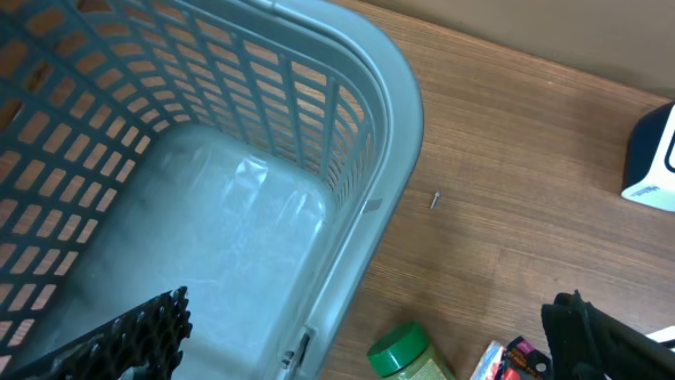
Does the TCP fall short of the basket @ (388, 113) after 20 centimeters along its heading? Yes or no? No.
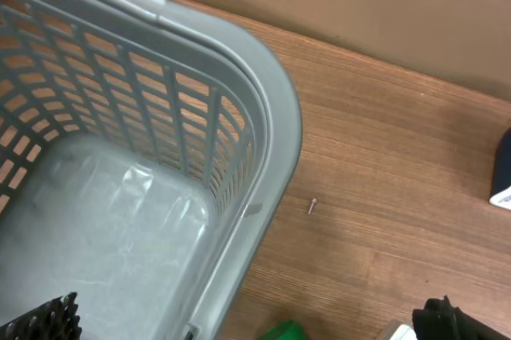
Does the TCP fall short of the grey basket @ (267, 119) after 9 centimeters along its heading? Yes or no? Yes.
